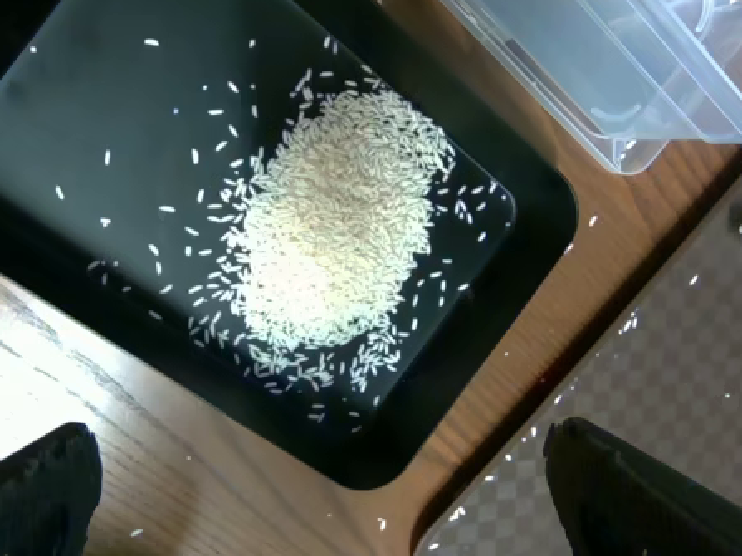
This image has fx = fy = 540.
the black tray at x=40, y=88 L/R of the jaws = left
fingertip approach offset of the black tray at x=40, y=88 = 182 millimeters
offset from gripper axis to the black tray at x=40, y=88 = left 127 millimeters and up 34 millimeters
